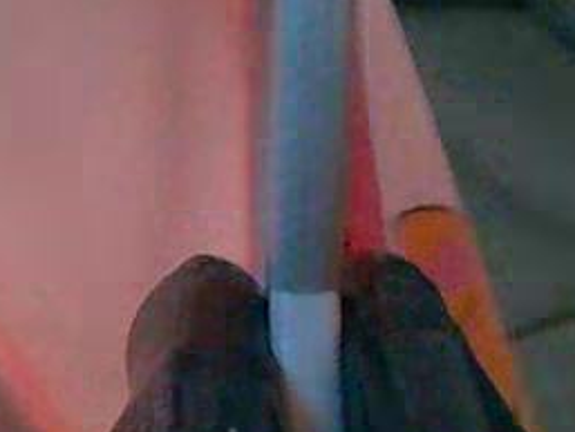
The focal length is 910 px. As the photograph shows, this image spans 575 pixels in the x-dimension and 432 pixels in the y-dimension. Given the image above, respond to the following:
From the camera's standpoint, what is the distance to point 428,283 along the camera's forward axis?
0.288 feet

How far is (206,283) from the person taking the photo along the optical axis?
86 millimetres

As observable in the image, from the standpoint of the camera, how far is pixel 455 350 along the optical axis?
7.7 centimetres

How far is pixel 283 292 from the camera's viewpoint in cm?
8.2

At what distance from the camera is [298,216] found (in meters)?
0.083

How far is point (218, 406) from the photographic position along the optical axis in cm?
6.9

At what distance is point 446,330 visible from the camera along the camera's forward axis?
0.080 m

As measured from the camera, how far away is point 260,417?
0.227 ft
